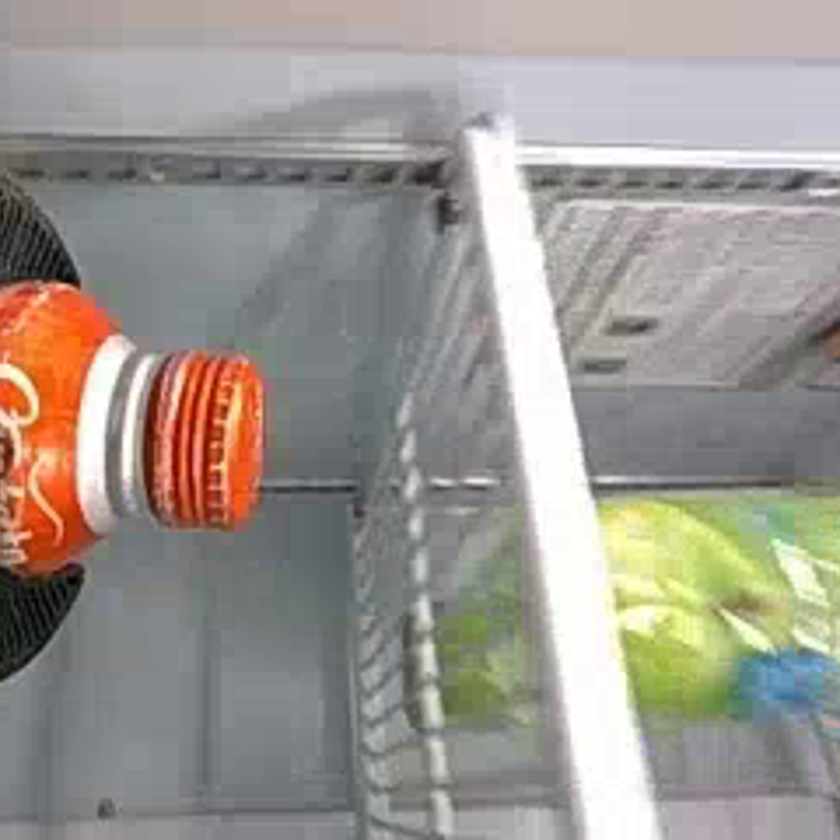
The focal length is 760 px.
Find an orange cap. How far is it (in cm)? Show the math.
Pixel: (204, 446)
Edges: (206, 355), (206, 526)
Size in the image = 526 − 355 = 171 px
Actual size ≈ 3.6 cm
Depth = focal length × actual size ÷ size in the image = 760 × 3.6 ÷ 171 = 16.0 cm
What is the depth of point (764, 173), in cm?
25.2
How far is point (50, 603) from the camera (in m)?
0.166
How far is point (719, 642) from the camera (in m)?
0.168
